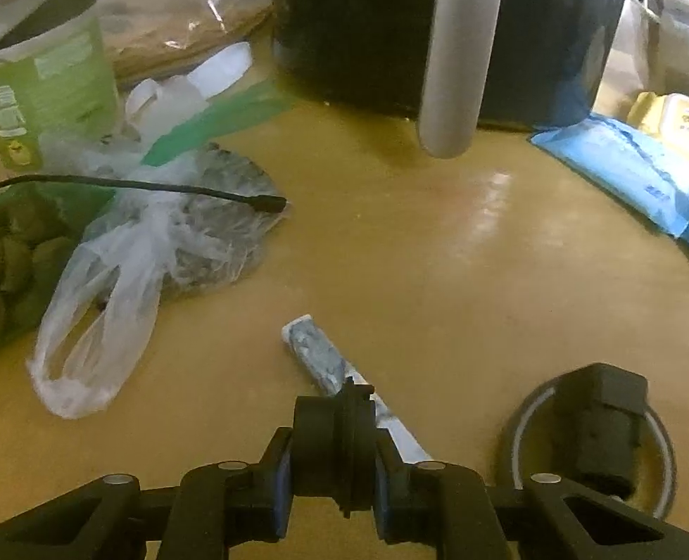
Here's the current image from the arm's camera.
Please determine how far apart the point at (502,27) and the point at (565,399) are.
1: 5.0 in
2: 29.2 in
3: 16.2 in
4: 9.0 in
4
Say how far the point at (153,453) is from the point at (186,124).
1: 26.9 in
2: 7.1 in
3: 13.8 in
2
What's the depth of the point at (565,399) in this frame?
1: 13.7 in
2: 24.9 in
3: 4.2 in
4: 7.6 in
4
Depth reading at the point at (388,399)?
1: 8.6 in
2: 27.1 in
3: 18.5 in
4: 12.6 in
1
